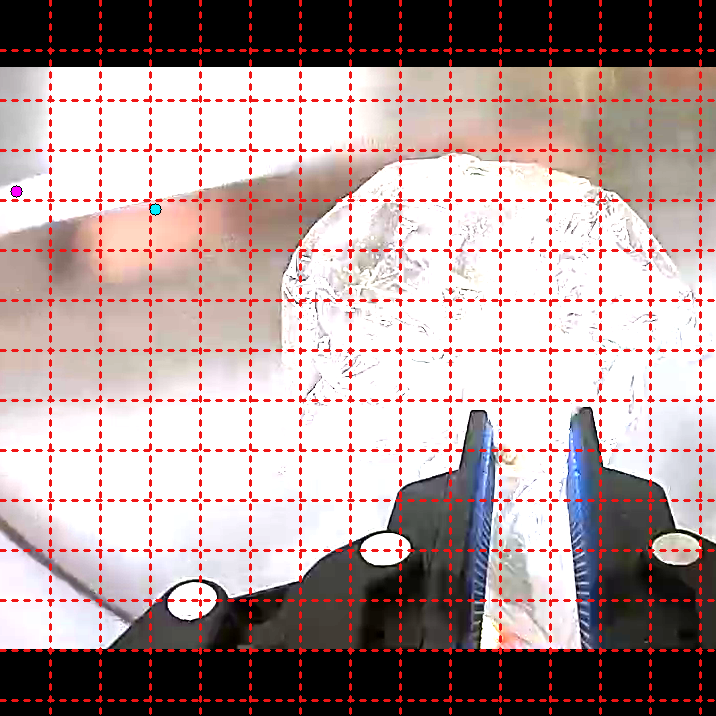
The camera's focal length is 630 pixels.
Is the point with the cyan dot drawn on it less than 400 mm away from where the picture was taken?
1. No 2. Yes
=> 2. Yes
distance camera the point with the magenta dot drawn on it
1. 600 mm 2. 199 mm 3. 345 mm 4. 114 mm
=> 2. 199 mm
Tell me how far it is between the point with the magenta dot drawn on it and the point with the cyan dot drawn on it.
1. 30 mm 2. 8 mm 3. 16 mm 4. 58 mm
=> 4. 58 mm
